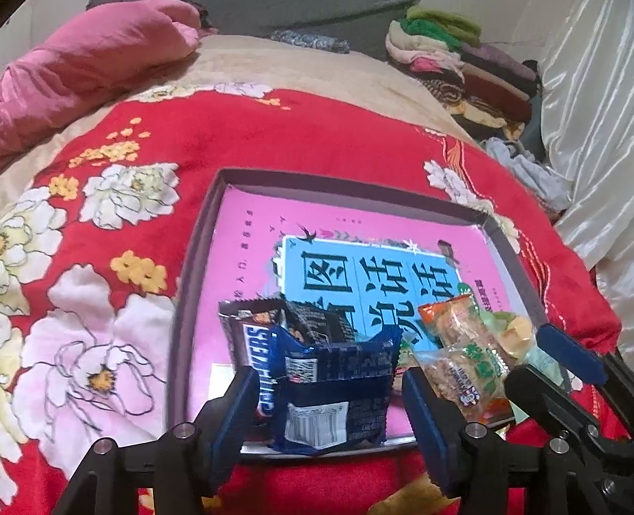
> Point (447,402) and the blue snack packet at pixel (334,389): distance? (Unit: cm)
5.5 centimetres.
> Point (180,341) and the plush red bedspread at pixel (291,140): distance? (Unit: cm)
30.5 centimetres.
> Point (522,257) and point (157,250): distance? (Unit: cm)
39.5 centimetres.
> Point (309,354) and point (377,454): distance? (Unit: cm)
8.0 centimetres.
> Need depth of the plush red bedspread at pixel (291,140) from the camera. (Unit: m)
0.376 metres.
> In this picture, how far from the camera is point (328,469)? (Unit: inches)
5.0 inches.
